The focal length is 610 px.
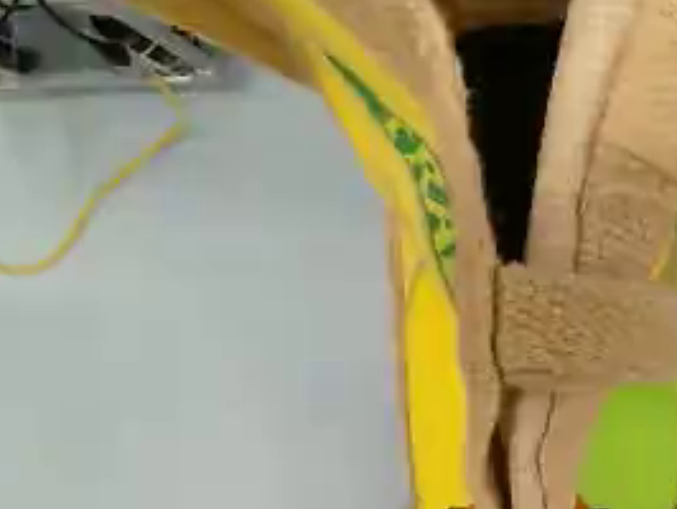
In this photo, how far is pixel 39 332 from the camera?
4.588 ft

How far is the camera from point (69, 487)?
1.378 metres

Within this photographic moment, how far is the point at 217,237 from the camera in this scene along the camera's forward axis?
1.311m

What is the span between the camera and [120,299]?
1357 millimetres

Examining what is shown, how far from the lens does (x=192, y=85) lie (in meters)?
1.324

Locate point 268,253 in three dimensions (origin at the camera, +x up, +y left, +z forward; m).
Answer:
(-0.003, 0.123, 1.285)

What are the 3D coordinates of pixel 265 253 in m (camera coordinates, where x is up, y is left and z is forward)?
(-0.004, 0.128, 1.286)

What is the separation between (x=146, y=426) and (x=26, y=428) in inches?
9.45

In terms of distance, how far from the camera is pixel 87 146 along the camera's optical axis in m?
1.378

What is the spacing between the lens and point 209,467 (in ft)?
4.279

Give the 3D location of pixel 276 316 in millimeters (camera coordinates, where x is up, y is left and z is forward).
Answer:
(-124, 115, 1277)

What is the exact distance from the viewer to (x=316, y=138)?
1.265m

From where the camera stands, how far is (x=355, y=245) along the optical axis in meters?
1.241
